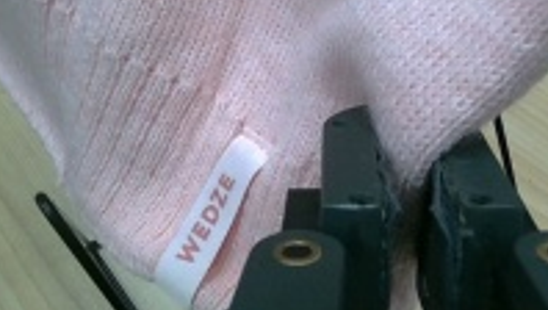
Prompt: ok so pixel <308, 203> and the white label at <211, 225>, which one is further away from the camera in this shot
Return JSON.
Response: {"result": "white label at <211, 225>"}

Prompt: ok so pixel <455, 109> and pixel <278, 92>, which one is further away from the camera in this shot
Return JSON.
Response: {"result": "pixel <278, 92>"}

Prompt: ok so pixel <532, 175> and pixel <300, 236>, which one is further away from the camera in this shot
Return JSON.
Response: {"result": "pixel <532, 175>"}

